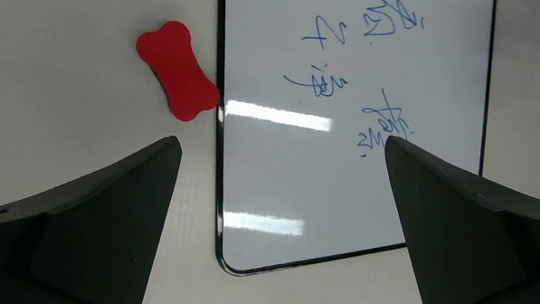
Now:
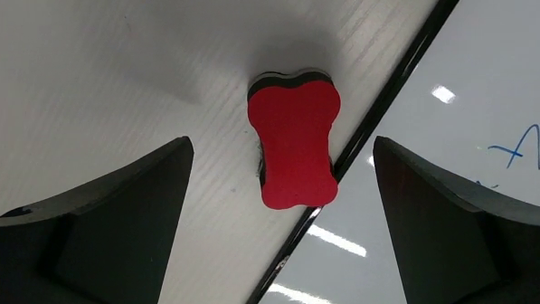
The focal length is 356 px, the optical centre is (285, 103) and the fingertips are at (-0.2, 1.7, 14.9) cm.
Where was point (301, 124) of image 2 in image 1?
[173, 51]
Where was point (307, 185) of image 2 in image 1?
[198, 94]
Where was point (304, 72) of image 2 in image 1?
[163, 25]
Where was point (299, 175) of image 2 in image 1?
[190, 88]
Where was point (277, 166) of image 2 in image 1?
[173, 87]
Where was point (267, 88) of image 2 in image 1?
[142, 36]
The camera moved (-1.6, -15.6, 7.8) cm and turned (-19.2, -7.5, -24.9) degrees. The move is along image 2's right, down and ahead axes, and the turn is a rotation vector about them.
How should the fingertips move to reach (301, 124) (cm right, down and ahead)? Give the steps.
Match in image 1: (173, 51)
Lens distortion: small
Without the rotation = (173, 51) rotated by (19.2, 7.5, 24.9) degrees = (273, -114)
Shift in y = -114 - 124 = -238 px
Pixels from centre = -114 - 103 = -217 px
Depth = (focal length * move down - pixels from centre * move ahead) / shift = (356 * (-15.6) - (-217) * 7.8) / (-238) = (-5553.6 - (-1692.6)) / (-238) = -3861 / (-238) = 16.2 cm
Right of the camera = (x - centre x) * depth / focal length = (301 - 285) * 16.2 / 356 = 0.7 cm
Down from the camera = (y - centre y) * depth / focal length = (124 - 103) * 16.2 / 356 = 1.0 cm
Offset = (right, down, depth) - fingertips = (0.7, 1.0, 16.2) - (-0.2, 1.7, 14.9) = (0.9, -0.7, 1.3) cm
Is that point where the fingertips would close? maybe
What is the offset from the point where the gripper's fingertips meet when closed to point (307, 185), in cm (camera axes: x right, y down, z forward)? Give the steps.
Match in image 1: (198, 94)
Lens distortion: small
Without the rotation = (198, 94) rotated by (19.2, 7.5, 24.9) degrees = (279, -55)
Shift in y = -55 - 185 = -240 px
Pixels from centre = -55 - 103 = -158 px
Depth = (focal length * move down - pixels from centre * move ahead) / shift = (356 * (-15.6) - (-158) * 7.8) / (-240) = (-5553.6 - (-1232.4)) / (-240) = -4321.2 / (-240) = 18.0 cm
Right of the camera = (x - centre x) * depth / focal length = (307 - 285) * 18.0 / 356 = 1.1 cm
Down from the camera = (y - centre y) * depth / focal length = (185 - 103) * 18.0 / 356 = 4.1 cm
Offset = (right, down, depth) - fingertips = (1.1, 4.1, 18.0) - (-0.2, 1.7, 14.9) = (1.3, 2.4, 3.1) cm
Is that point where the fingertips would close? no
